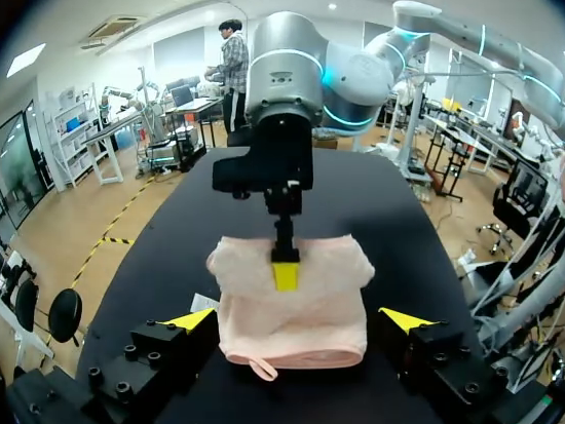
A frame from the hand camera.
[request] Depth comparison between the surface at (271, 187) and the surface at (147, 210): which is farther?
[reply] The surface at (147, 210).
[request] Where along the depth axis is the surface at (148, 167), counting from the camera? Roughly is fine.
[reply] Approx. 2.2 m.
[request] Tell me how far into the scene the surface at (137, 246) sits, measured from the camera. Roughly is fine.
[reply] Approx. 0.4 m.
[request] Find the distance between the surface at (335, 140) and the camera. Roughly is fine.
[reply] Approx. 2.1 m.
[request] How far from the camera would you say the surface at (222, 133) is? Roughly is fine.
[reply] Approx. 3.0 m.
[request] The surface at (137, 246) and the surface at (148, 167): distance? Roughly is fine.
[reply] Approx. 2.4 m.
